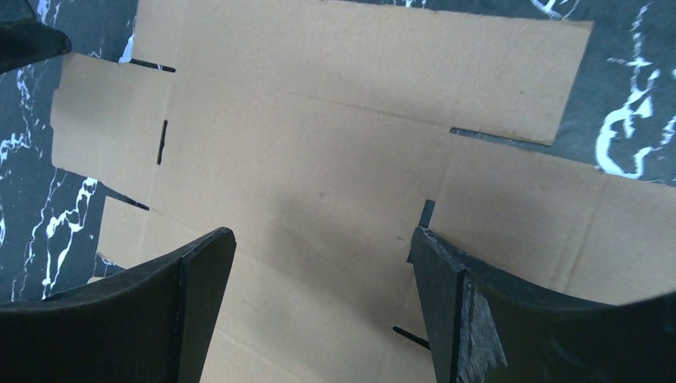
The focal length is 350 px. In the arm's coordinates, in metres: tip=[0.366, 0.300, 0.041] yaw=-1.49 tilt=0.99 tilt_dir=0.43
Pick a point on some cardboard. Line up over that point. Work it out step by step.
Cardboard: at (316, 95)
Where the gripper would land: (343, 232)
Gap right in the picture: about -0.013 m
Gap up in the picture: about 0.069 m
Picture right, in the arm's axes = (cos(yaw), sin(yaw)) = (cos(-1.49), sin(-1.49)) = (0.081, -0.997)
Picture up, in the arm's axes = (-sin(yaw), cos(yaw)) = (0.997, 0.081)
Move = gap right * picture right + gap up * picture up = -0.013 * (0.081, -0.997) + 0.069 * (0.997, 0.081) = (0.068, 0.019) m
Target = tip + move = (0.366, 0.300) + (0.068, 0.019) = (0.434, 0.319) m
Length of the move = sqrt(0.068^2 + 0.019^2) = 0.071 m
Lined up already (within 0.02 m)? 0.071 >= 0.02, so no
